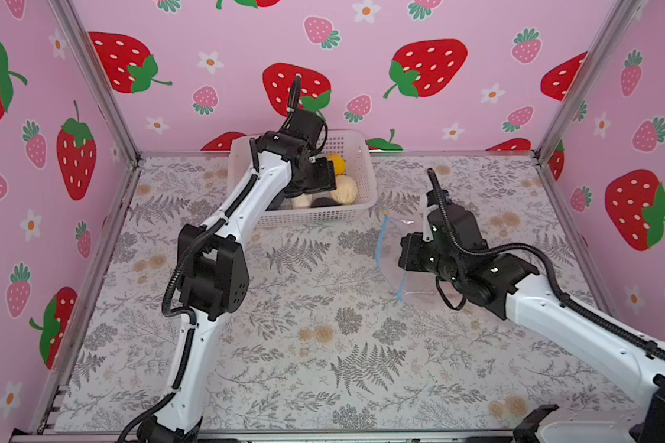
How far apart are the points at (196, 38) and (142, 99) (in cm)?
23.7
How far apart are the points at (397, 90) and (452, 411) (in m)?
0.75
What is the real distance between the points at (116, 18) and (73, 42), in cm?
11.1
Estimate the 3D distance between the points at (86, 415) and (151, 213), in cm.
47.7
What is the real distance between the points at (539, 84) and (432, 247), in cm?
65.4
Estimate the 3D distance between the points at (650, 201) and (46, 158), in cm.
123.3
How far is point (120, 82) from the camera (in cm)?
109.6
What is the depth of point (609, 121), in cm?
101.3
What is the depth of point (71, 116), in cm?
98.8
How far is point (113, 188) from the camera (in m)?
1.21
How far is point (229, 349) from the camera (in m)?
0.89
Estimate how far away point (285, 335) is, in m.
0.91
